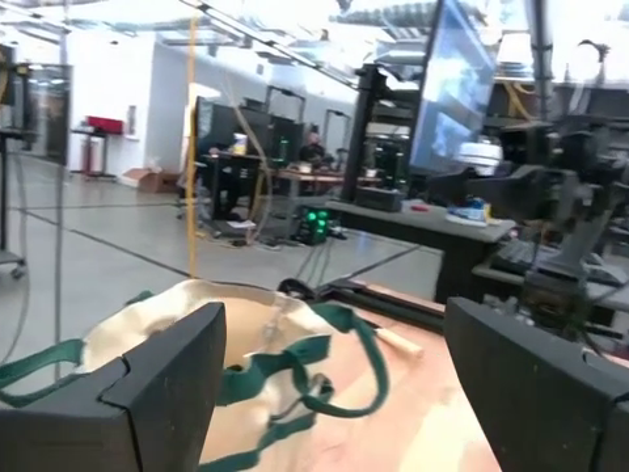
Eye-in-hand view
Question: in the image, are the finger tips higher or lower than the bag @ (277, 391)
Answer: In the image, the finger tips appear higher than the bag @ (277, 391).

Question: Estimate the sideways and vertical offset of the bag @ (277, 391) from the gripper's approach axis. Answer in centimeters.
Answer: Move the gripper 2.0 cm left and 11.7 cm down.

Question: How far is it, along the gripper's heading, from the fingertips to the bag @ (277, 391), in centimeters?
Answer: Approximately 11.2 cm.

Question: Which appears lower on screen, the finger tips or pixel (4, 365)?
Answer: Pixel (4, 365) is lower in the photo.

